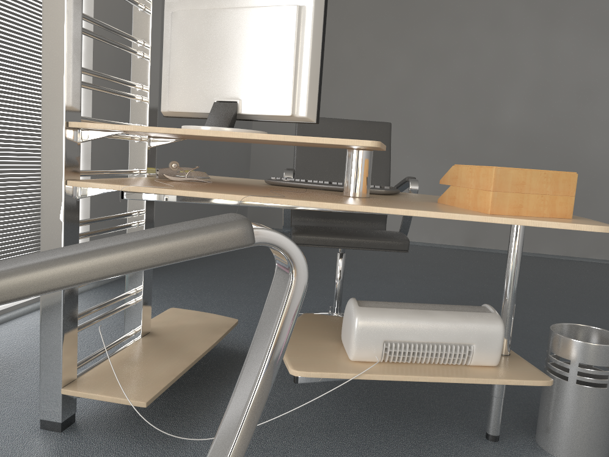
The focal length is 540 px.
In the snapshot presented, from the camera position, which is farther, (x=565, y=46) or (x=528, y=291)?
(x=565, y=46)

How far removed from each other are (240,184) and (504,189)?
2.85 ft

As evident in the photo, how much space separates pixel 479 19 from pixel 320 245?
426cm

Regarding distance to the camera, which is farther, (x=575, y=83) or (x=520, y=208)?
(x=575, y=83)

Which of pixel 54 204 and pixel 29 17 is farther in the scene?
pixel 29 17

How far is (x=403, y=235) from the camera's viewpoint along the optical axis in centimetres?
227

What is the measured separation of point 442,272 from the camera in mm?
4389

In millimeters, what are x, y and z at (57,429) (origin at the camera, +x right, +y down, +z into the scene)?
(-715, 583, 1571)

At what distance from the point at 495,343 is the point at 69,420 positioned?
126 cm

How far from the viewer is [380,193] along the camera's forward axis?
1.80 metres

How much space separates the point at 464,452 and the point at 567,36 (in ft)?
16.3

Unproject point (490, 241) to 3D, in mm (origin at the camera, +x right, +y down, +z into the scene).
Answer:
(1950, 131, 5681)

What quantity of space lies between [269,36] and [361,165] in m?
0.44

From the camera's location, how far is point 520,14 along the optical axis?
5381 mm

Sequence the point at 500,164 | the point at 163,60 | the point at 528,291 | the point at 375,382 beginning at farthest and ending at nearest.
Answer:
the point at 500,164, the point at 528,291, the point at 375,382, the point at 163,60

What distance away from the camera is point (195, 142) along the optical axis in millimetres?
4499

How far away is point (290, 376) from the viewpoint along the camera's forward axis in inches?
82.1

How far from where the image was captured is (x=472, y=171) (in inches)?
55.5

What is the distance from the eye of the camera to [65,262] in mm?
359

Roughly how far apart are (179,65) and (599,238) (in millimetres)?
5154

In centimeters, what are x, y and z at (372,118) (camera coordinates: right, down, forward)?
(72, -118, 577)

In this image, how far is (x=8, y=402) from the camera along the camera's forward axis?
1.73m

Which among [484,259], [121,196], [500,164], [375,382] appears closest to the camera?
[121,196]
